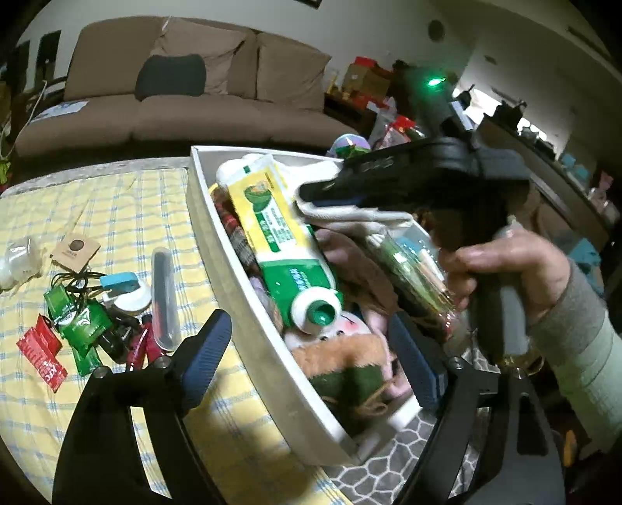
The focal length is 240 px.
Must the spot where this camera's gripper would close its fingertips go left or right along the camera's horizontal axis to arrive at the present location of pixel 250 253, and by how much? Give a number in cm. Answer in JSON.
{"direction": "left", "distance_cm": 5.1}

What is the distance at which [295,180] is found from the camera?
327 mm

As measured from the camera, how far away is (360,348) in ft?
0.529

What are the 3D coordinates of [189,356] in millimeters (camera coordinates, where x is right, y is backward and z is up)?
(-46, -77, -40)

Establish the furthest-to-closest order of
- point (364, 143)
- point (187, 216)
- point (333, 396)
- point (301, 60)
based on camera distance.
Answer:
point (301, 60), point (364, 143), point (187, 216), point (333, 396)

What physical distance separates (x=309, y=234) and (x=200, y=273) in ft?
0.511

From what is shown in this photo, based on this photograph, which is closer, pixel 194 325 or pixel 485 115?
pixel 194 325

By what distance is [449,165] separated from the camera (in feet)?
0.332

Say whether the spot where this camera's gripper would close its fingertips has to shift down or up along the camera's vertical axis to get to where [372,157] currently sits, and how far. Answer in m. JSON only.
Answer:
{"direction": "up", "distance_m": 0.093}

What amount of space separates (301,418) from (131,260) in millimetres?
266

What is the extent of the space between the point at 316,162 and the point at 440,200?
0.330m

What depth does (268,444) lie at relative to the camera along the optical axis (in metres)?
0.162

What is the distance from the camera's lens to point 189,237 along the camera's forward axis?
1.010ft

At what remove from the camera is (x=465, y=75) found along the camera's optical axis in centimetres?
226.2

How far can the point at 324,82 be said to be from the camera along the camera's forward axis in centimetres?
160.7

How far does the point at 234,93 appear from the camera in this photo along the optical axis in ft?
3.812

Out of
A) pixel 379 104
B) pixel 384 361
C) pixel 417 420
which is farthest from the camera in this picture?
pixel 379 104

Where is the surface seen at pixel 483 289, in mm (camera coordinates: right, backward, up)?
(112, -125, -24)

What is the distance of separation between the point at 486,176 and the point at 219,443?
0.272 metres

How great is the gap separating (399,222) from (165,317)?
34.9 centimetres

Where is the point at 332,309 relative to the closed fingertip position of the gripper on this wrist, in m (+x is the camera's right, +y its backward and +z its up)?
(0.015, -0.028, -0.003)

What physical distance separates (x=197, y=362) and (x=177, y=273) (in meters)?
0.214

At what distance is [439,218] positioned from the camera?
148 mm

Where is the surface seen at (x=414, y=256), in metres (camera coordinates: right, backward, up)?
(0.153, -0.330, -0.007)

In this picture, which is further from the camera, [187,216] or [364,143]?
[364,143]

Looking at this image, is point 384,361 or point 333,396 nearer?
point 333,396

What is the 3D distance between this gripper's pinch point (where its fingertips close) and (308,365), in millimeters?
47
